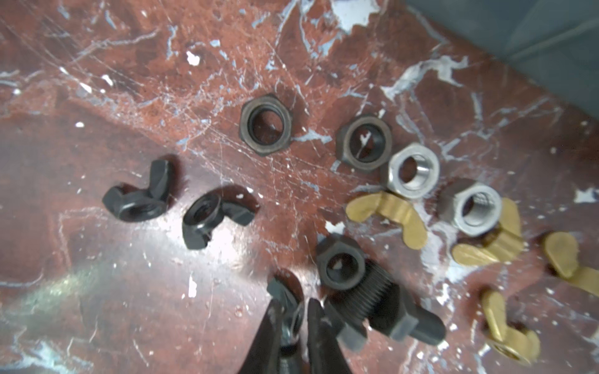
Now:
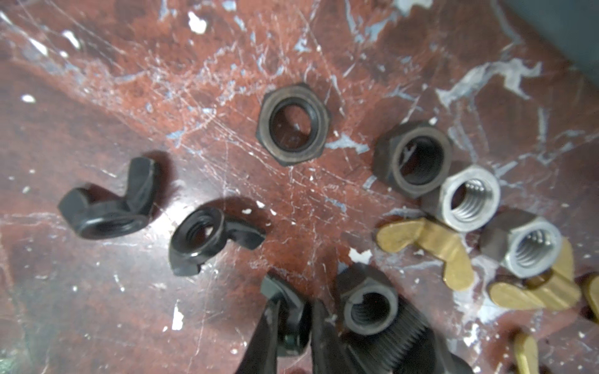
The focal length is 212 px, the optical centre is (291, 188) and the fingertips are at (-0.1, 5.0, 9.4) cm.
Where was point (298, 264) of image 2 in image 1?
[284, 237]
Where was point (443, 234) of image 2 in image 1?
[397, 202]
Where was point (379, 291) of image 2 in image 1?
[347, 252]
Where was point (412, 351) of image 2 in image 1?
[382, 303]
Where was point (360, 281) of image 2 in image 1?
[331, 245]
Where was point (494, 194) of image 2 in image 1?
[434, 165]
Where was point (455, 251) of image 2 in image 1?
[408, 216]
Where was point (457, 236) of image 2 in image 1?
[409, 203]
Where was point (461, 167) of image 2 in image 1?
[403, 146]
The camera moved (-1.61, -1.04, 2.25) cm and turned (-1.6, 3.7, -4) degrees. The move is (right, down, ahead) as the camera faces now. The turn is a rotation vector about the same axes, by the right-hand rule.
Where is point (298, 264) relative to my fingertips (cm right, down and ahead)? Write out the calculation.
Match in image 1: (284, 237)
Lens distortion: small
Corrected for the turn = (284, 237) rotated by (1.6, -3.7, 4) degrees = (267, 230)
Disparity in y = 230 - 264 = -34 px
Pixels from centre = 230 - 188 = 42 px
Depth = (focal length × move down - pixels from centre × move ahead) / disparity = (212 × (-1.04) - 42 × 2.25) / (-34) = (-220.48 - 94.5) / (-34) = -314.98 / (-34) = 9.3 cm
Right of the camera ≈ 0.3 cm
Down from the camera ≈ 3.1 cm
Offset = (right, down, depth) - fingertips = (0.3, 3.1, 9.3) - (-0.1, 5.0, 9.4) = (0.4, -1.9, -0.1) cm
Would closing now pinch that exact spot? no
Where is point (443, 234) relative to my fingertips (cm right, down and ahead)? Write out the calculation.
Match in image 1: (397, 202)
Lens distortion: small
Corrected for the turn = (397, 202) rotated by (1.6, -3.7, 4) degrees = (379, 202)
Disparity in x = 379 - 443 = -64 px
Pixels from centre = 379 - 291 = 88 px
Depth = (focal length × move right - pixels from centre × move ahead) / disparity = (212 × (-1.61) - 88 × 2.25) / (-64) = (-341.32 - 198) / (-64) = -539.32 / (-64) = 8.4 cm
Right of the camera = (x - centre x) × depth / focal length = (443 - 291) × 8.4 / 212 = 6.0 cm
Down from the camera = (y - centre y) × depth / focal length = (234 - 188) × 8.4 / 212 = 1.8 cm
Offset = (right, down, depth) - fingertips = (6.0, 1.8, 8.4) - (-0.1, 5.0, 9.4) = (6.1, -3.2, -1.0) cm
Would closing now pinch that exact spot? no
